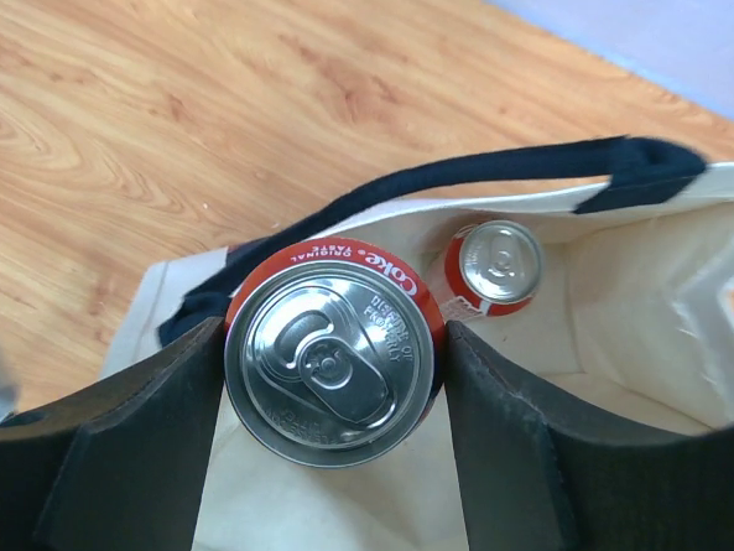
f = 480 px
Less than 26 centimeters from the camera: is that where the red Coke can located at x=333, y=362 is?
yep
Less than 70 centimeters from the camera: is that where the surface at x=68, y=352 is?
yep
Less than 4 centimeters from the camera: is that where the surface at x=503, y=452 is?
nope
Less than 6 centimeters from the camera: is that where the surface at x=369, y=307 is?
nope
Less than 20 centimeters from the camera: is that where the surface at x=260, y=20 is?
nope
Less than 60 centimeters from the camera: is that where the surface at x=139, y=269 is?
yep
